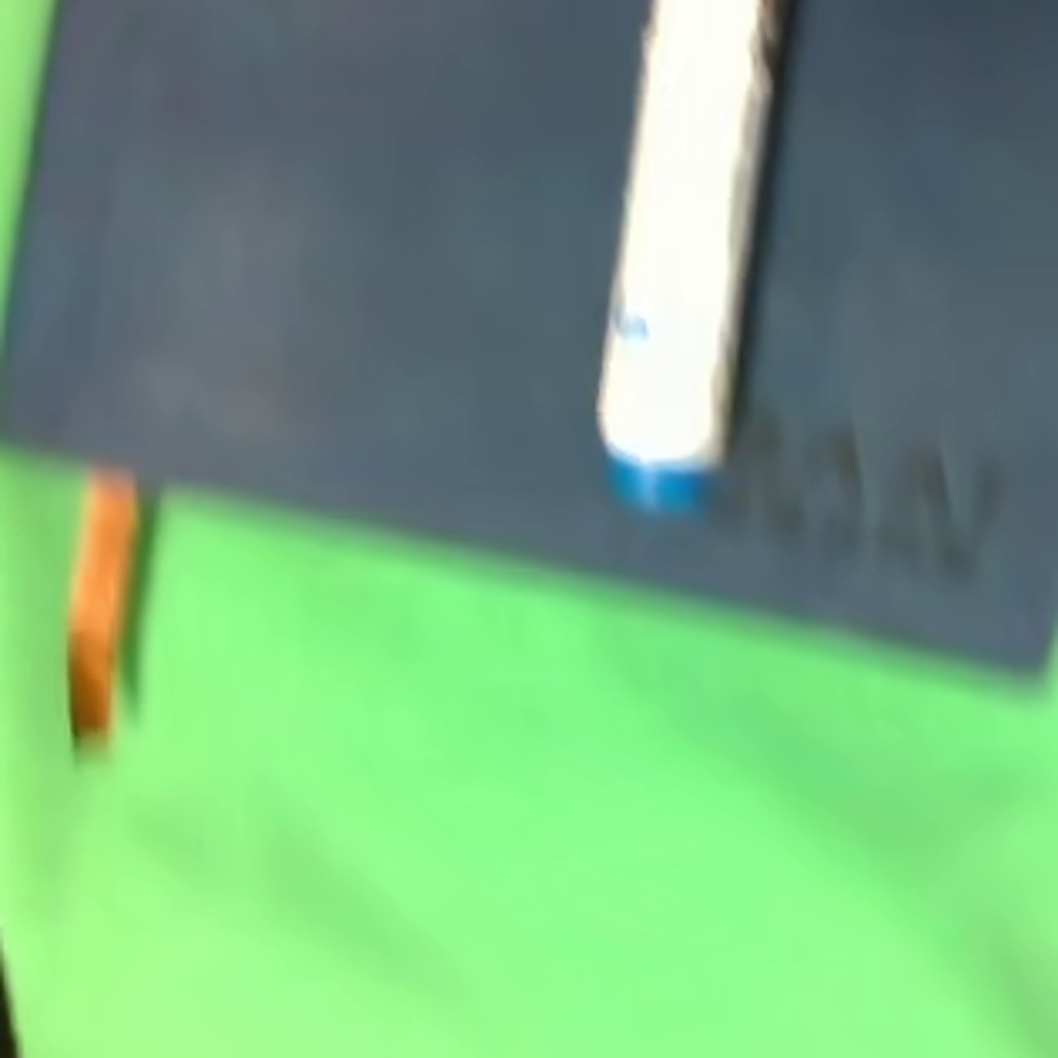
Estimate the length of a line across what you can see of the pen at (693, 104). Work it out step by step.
Physical size ≈ 1.8 cm
Opposite edges: (636, 97), (769, 115)
Apparent size = √((769 − 636)² + (115 − 97)²) = 134 px
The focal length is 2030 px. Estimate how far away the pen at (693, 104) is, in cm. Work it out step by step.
Depth = focal length × physical size / apparent size = 2030 × 1.8 / 134 = 27.3 cm
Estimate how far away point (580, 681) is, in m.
0.32
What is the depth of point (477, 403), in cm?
29.4
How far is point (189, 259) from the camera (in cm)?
28.8
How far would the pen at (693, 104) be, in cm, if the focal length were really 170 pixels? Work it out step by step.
Depth = focal length × physical size / apparent size = 170 × 1.8 / 134 = 2.3 cm
